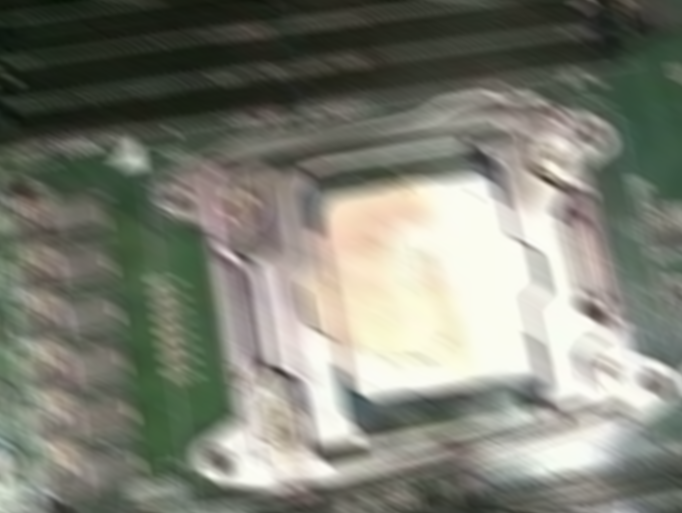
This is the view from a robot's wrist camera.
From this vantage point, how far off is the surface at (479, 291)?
198 mm

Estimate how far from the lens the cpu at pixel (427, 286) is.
196 mm

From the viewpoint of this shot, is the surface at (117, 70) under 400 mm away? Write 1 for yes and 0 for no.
1

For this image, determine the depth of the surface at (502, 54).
214 mm

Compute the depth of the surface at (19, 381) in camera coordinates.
185 mm

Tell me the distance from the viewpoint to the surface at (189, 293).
195 mm

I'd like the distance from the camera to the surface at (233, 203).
195 mm

